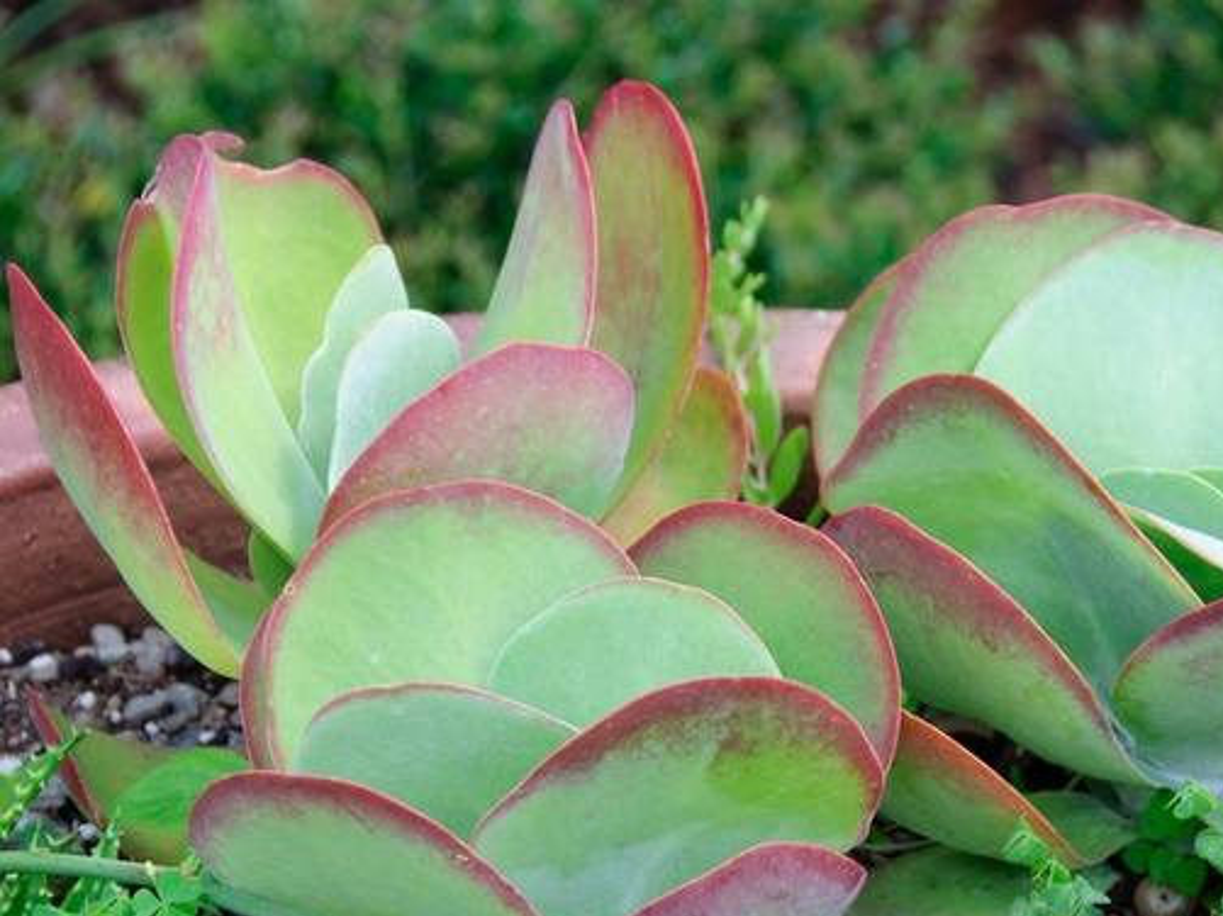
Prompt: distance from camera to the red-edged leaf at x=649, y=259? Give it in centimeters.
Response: 93.3 cm, roughly.

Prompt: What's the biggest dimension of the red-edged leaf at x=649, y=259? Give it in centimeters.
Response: Looks like 13.3 cm.

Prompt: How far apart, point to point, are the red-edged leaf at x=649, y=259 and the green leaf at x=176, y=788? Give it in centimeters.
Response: Somewhere around 22.6 cm.

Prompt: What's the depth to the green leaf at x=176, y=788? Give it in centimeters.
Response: 86.2 cm.

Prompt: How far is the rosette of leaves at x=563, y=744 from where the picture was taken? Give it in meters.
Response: Roughly 0.752 m from the viewpoint.

